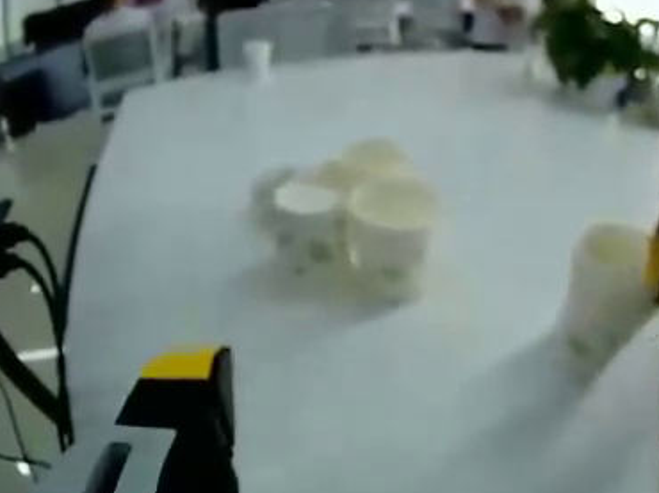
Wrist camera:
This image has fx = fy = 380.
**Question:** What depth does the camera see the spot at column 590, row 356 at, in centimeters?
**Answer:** Depth: 21.6 cm.

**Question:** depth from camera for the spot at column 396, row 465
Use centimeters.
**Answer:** Depth: 20.7 cm.

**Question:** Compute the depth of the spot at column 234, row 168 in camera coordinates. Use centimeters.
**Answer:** Close to 51.1 cm.

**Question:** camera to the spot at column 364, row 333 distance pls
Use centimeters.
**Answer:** I'd estimate 29.1 cm.

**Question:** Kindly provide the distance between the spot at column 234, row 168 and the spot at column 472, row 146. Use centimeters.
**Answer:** Looks like 36.2 cm.

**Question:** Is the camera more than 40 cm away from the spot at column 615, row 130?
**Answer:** Yes

